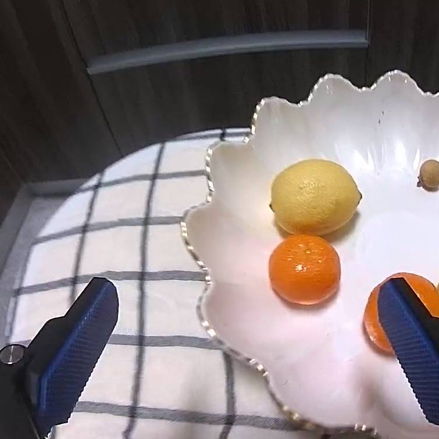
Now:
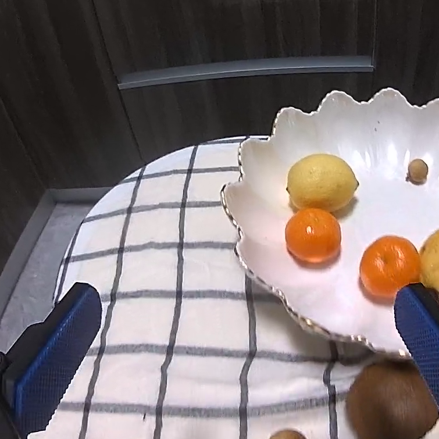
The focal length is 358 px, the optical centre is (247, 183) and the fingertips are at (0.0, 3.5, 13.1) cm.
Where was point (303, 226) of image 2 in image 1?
[291, 263]
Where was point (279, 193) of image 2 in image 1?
[261, 209]
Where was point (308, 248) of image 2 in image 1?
[298, 289]
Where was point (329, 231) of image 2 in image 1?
[325, 266]
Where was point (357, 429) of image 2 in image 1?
out of view
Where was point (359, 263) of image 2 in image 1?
[363, 306]
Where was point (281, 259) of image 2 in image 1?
[263, 302]
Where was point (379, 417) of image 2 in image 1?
out of view
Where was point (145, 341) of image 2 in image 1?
[104, 399]
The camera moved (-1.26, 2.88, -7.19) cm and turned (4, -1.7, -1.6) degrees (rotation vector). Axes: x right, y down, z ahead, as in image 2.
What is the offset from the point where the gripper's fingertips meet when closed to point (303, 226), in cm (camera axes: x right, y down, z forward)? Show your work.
Same point in image 1: (291, 263)
Lens distortion: small
Corrected for the turn = (291, 263) rotated by (-4, 1.7, 1.6) degrees = (300, 291)
Disparity in y = 291 - 226 = 65 px
Pixels from centre = 291 - 183 = 108 px
Depth = (focal length * move down - pixels from centre * move ahead) / disparity = (358 * 2.88 - 108 * (-7.19)) / 65 = (1031.04 - (-776.52)) / 65 = 1807.56 / 65 = 27.8 cm
Right of the camera = (x - centre x) * depth / focal length = (303 - 247) * 27.8 / 358 = 4.3 cm
Down from the camera = (y - centre y) * depth / focal length = (226 - 183) * 27.8 / 358 = 3.3 cm
Offset = (right, down, depth) - fingertips = (4.3, 3.3, 27.8) - (0.0, 3.5, 13.1) = (4.3, -0.2, 14.7) cm
Would closing now pinch that exact spot? no
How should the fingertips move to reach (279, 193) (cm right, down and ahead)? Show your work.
Same point in image 1: (261, 209)
Lens distortion: small
Corrected for the turn = (261, 209) rotated by (-4, 1.7, 1.6) degrees = (271, 235)
Disparity in y = 235 - 193 = 42 px
Pixels from centre = 235 - 183 = 52 px
Depth = (focal length * move down - pixels from centre * move ahead) / disparity = (358 * 2.88 - 52 * (-7.19)) / 42 = (1031.04 - (-373.88)) / 42 = 1404.92 / 42 = 33.5 cm
Right of the camera = (x - centre x) * depth / focal length = (279 - 247) * 33.5 / 358 = 3.0 cm
Down from the camera = (y - centre y) * depth / focal length = (193 - 183) * 33.5 / 358 = 0.9 cm
Offset = (right, down, depth) - fingertips = (3.0, 0.9, 33.5) - (0.0, 3.5, 13.1) = (3.0, -2.6, 20.4) cm
Would closing now pinch that exact spot? no
